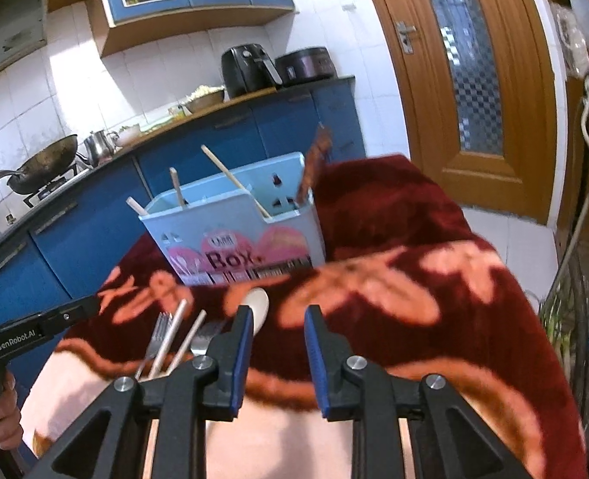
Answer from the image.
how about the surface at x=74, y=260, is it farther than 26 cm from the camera Yes.
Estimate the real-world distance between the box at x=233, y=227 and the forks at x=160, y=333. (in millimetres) I'd say 140 mm.
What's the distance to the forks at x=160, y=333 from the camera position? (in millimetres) About 244 mm from the camera.
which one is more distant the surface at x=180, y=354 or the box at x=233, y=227 That would be the box at x=233, y=227.
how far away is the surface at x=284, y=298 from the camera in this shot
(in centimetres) I'd say 24.9 cm.
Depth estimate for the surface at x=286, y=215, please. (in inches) Roughly 9.7 in from the viewpoint.
